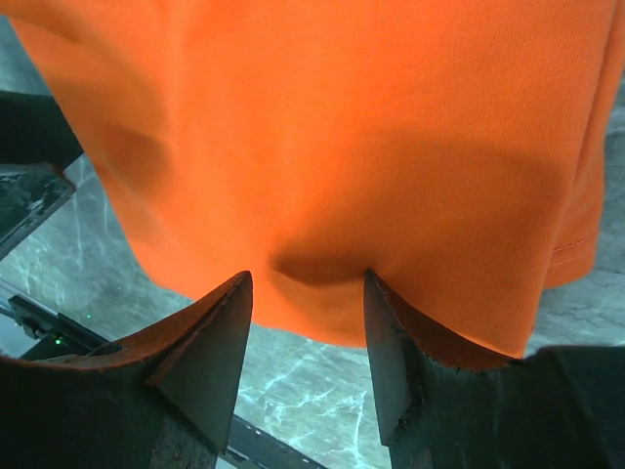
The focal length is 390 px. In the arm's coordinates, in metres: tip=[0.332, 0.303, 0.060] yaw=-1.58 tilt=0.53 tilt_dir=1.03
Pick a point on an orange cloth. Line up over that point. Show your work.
Orange cloth: at (305, 144)
Going straight down, the gripper lands at: (324, 257)
Offset right in the picture ≈ -0.008 m
Offset up in the picture ≈ 0.048 m
Picture right, in the arm's axes = (cos(yaw), sin(yaw)) = (cos(-1.58), sin(-1.58)) = (-0.009, -1.000)
Picture up, in the arm's axes = (-sin(yaw), cos(yaw)) = (1.000, -0.009)
Move = offset right × picture right + offset up × picture up = -0.008 × (-0.009, -1.000) + 0.048 × (1.000, -0.009) = (0.048, 0.008) m
New position = tip + move = (0.332, 0.303) + (0.048, 0.008) = (0.380, 0.311) m
Distance to move = √(0.048² + 0.008²) = 0.049 m
Lined up to begin with (within 0.02 m)? 0.049 ≥ 0.02, so no
